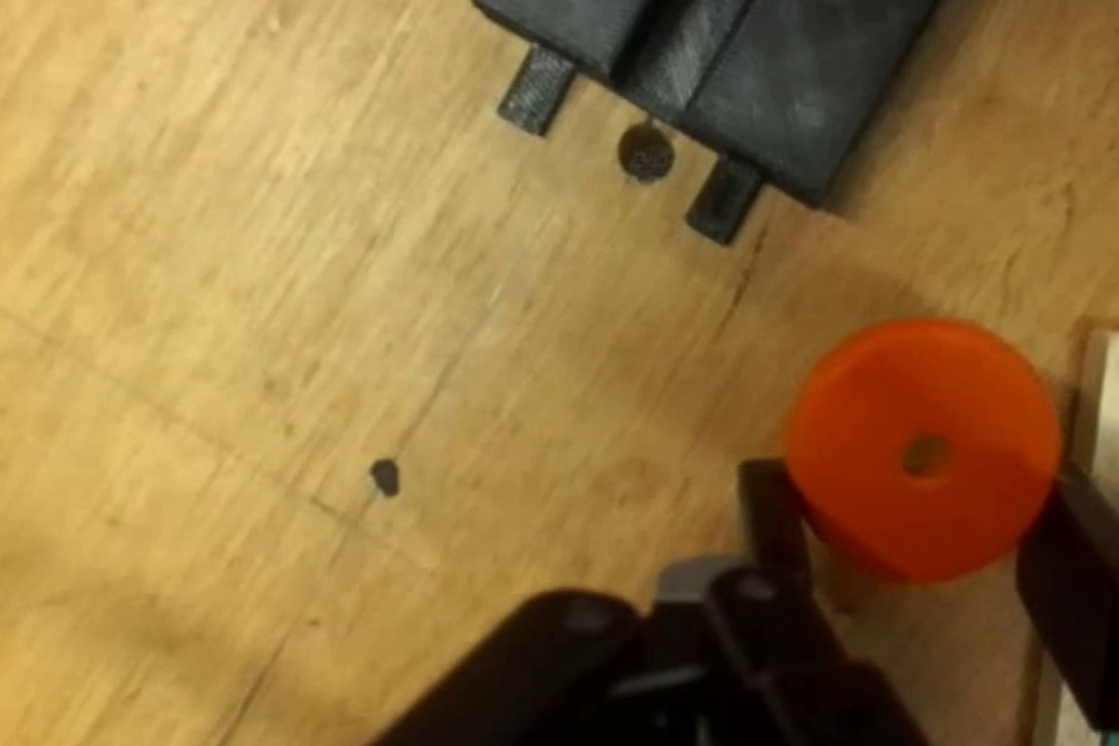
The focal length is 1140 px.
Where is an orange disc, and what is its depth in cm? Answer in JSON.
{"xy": [922, 425], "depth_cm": 15.9}
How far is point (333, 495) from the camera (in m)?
0.19
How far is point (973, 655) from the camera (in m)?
0.19
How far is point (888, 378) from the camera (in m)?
0.16
